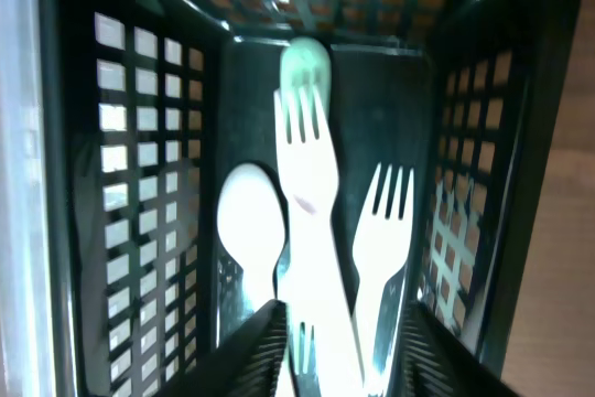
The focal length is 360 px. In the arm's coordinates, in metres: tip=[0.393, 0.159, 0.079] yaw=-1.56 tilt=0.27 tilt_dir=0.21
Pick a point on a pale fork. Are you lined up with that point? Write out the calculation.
Pale fork: pixel (309, 221)
Where the gripper would land: (353, 241)
Gap right in the image ≈ -0.020 m
Gap up in the image ≈ 0.012 m
Image right, in the arm's axes = (cos(yaw), sin(yaw)) = (cos(-1.56), sin(-1.56)) = (0.011, -1.000)
Image up, in the arm's axes = (-sin(yaw), cos(yaw)) = (1.000, 0.011)
Move = gap right * image right + gap up * image up = -0.020 * (0.011, -1.000) + 0.012 * (1.000, 0.011) = (0.012, 0.020) m
Target = tip + move = (0.393, 0.159) + (0.012, 0.020) = (0.405, 0.179) m
Length of the move = sqrt(0.012^2 + 0.020^2) = 0.023 m
Lined up (within 0.02 m)? 0.023 >= 0.02, so no
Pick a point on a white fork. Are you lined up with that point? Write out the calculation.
White fork: pixel (387, 221)
Where the gripper would land: (353, 241)
Gap right in the image ≈ 0.016 m
Gap up in the image ≈ 0.011 m
Image right, in the arm's axes = (cos(yaw), sin(yaw)) = (cos(-1.56), sin(-1.56)) = (0.011, -1.000)
Image up, in the arm's axes = (-sin(yaw), cos(yaw)) = (1.000, 0.011)
Move = gap right * image right + gap up * image up = 0.016 * (0.011, -1.000) + 0.011 * (1.000, 0.011) = (0.011, -0.016) m
Target = tip + move = (0.393, 0.159) + (0.011, -0.016) = (0.404, 0.143) m
Length of the move = sqrt(0.011^2 + (-0.016)^2) = 0.019 m
Lined up (within 0.02 m)? 0.019 < 0.02, so yes
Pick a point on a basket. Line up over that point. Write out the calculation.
Basket: pixel (139, 199)
Where the gripper would land: (353, 241)
Gap right in the image ≈ -0.073 m
Gap up in the image ≈ 0.029 m
Image right, in the arm's axes = (cos(yaw), sin(yaw)) = (cos(-1.56), sin(-1.56)) = (0.011, -1.000)
Image up, in the arm's axes = (-sin(yaw), cos(yaw)) = (1.000, 0.011)
Move = gap right * image right + gap up * image up = -0.073 * (0.011, -1.000) + 0.029 * (1.000, 0.011) = (0.028, 0.073) m
Target = tip + move = (0.393, 0.159) + (0.028, 0.073) = (0.421, 0.232) m
Length of the move = sqrt(0.028^2 + 0.073^2) = 0.078 m
Lined up to begin with (within 0.02 m)? 0.078 >= 0.02, so no
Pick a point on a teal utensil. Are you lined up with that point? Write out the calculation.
Teal utensil: pixel (305, 61)
Where the gripper would land: (353, 241)
Gap right in the image ≈ -0.021 m
Gap up in the image ≈ 0.082 m
Image right, in the arm's axes = (cos(yaw), sin(yaw)) = (cos(-1.56), sin(-1.56)) = (0.011, -1.000)
Image up, in the arm's axes = (-sin(yaw), cos(yaw)) = (1.000, 0.011)
Move = gap right * image right + gap up * image up = -0.021 * (0.011, -1.000) + 0.082 * (1.000, 0.011) = (0.082, 0.022) m
Target = tip + move = (0.393, 0.159) + (0.082, 0.022) = (0.475, 0.181) m
Length of the move = sqrt(0.082^2 + 0.022^2) = 0.085 m
Lined up (within 0.02 m)? 0.085 >= 0.02, so no
